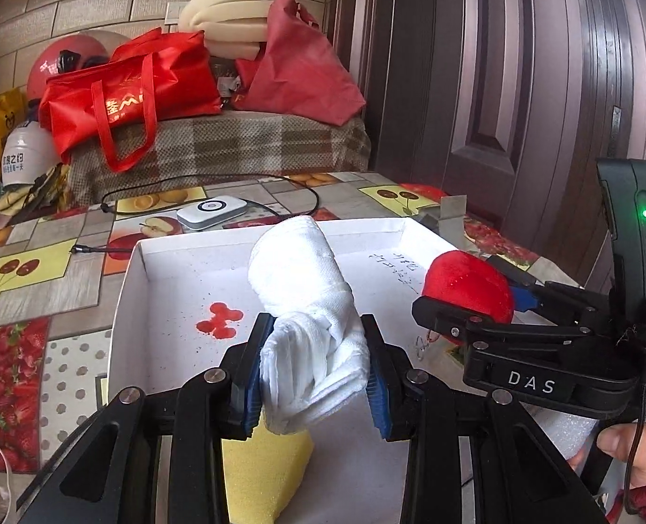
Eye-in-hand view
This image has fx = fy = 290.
Along the camera's viewing axis, the ball @ <464, 280> is 15.0 centimetres out.
Looking at the rolled white towel @ <296, 261> and the shallow white box @ <164, 275>, the camera sits closer to the rolled white towel.
Relative to the camera, the yellow sponge @ <268, 476> sits at a depth of 9.5 centimetres.
